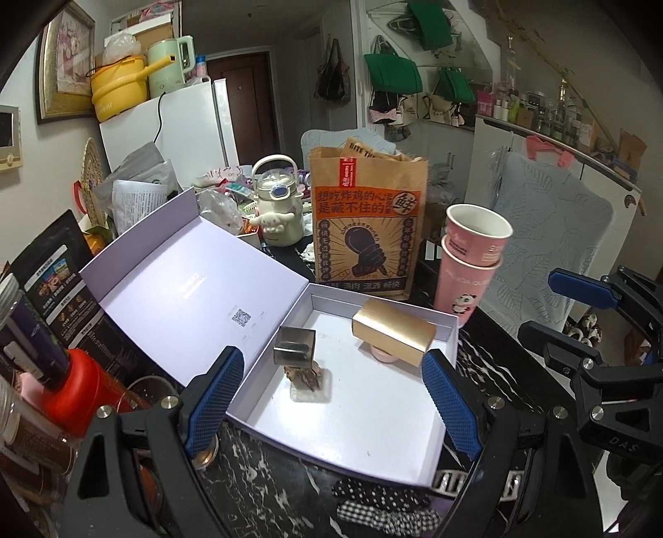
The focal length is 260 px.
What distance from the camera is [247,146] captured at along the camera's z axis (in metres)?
3.274

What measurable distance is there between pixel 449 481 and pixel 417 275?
1.185ft

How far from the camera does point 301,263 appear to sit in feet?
1.671

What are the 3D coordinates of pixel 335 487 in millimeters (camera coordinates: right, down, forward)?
(5, 225, 209)

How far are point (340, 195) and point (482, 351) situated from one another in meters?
0.305

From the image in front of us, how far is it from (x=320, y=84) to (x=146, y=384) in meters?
2.386

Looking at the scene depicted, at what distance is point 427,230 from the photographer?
1.767 m

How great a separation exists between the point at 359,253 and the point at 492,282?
639 mm

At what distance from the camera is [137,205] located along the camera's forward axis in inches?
15.01

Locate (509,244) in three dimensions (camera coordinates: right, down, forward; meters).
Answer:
(0.598, -0.118, 0.691)

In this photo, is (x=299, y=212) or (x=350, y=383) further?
(x=299, y=212)

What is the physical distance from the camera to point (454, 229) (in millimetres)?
270

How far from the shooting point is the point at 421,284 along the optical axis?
44.5 centimetres

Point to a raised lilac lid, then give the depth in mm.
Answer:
(194,286), 303 mm

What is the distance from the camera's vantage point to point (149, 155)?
384mm

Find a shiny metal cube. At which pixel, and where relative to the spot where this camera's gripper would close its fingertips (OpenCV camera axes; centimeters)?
[295,347], offset (-3.8, 3.8, 14.0)

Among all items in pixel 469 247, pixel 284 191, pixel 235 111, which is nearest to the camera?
pixel 469 247

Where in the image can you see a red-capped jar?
(78, 385)

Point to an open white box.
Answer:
(372, 439)

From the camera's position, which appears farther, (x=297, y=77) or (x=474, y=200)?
(x=297, y=77)

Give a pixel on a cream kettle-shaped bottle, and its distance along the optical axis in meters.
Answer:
[277, 203], 0.477 meters

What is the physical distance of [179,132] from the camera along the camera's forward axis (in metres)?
0.686

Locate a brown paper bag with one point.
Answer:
[366, 219]
